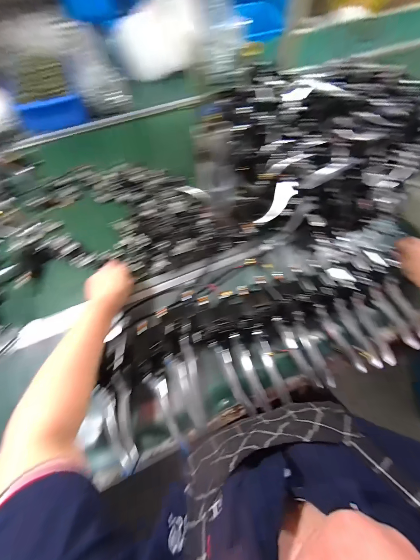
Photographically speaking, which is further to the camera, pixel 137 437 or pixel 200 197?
pixel 200 197

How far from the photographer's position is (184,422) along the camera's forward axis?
39.7 cm

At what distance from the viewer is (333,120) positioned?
62.7cm

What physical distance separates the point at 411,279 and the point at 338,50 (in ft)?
5.99

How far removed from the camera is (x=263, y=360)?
439 millimetres

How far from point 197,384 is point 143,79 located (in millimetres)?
1231

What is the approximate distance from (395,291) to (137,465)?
580 millimetres

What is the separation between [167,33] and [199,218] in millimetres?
890

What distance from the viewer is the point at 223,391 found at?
41.3cm

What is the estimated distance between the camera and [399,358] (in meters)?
0.57

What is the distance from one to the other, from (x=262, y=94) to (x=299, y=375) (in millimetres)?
784

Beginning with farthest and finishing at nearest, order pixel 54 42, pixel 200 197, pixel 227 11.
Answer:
1. pixel 54 42
2. pixel 227 11
3. pixel 200 197

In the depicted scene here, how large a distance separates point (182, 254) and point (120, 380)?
0.28m

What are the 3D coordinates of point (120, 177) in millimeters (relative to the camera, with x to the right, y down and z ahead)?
(-255, -293, 661)

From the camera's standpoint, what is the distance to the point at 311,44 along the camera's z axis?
61.13 inches

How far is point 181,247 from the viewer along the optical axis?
53.4cm

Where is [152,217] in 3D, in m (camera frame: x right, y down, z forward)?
(-0.144, -0.156, 0.576)

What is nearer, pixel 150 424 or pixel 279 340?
pixel 150 424

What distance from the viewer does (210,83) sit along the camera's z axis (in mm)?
1000

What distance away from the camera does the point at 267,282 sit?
502 millimetres

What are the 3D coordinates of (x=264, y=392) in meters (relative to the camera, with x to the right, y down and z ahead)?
(0.098, 0.203, 0.418)

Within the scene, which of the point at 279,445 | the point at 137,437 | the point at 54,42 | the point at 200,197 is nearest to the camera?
the point at 279,445
